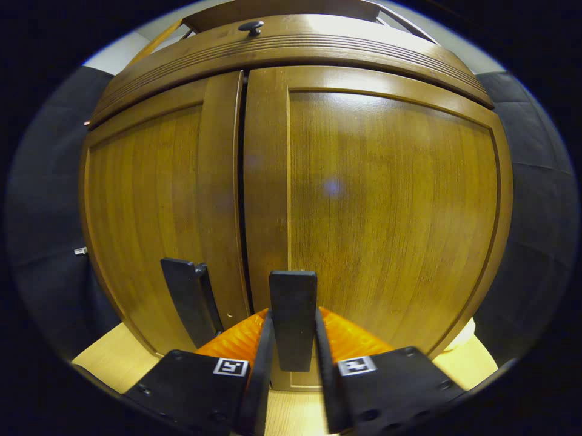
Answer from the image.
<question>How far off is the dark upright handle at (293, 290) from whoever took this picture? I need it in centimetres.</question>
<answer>11.2</answer>
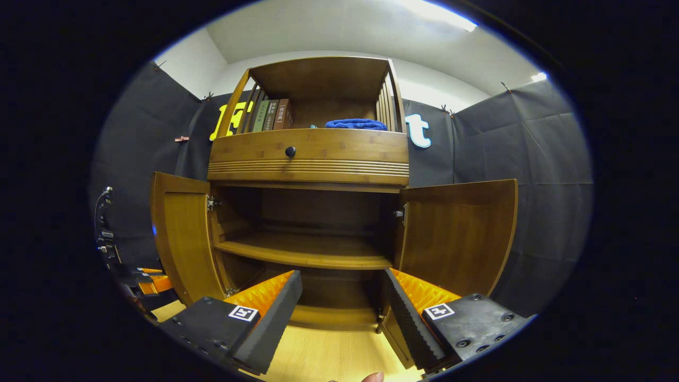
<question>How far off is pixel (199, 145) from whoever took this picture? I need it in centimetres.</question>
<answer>51.0</answer>
